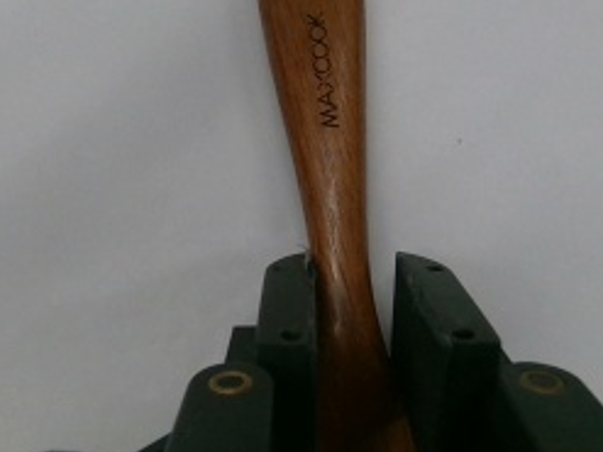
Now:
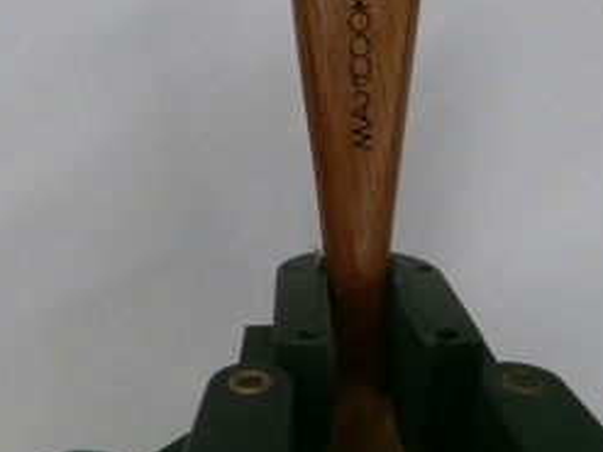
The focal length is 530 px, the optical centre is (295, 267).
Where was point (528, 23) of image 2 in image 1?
out of view
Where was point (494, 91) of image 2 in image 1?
[507, 33]
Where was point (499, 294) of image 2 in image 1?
[508, 301]
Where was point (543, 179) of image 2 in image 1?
[568, 150]
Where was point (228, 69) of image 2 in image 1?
[157, 2]
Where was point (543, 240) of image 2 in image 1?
[566, 231]
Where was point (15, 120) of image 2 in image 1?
out of view
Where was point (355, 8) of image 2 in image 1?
moved
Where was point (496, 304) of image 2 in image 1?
[504, 314]
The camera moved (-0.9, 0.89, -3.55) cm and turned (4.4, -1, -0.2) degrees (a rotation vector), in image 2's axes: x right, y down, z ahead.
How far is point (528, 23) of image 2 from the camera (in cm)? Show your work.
Same point in image 1: out of view, so can't triangulate
Estimated depth: about 16.6 cm
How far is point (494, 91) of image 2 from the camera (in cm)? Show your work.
Same point in image 1: (507, 33)
Lens distortion: small
Corrected for the turn = (507, 33) rotated by (-4.4, 1, 0.2) degrees = (512, 79)
Shift in x = 512 - 494 = 18 px
Pixels from centre = 512 - 295 = 217 px
Depth = (focal length * move right - pixels from centre * move ahead) / shift = (530 * (-0.9) - 217 * (-3.55)) / 18 = (-477 - (-770.35)) / 18 = 293.35 / 18 = 16.3 cm
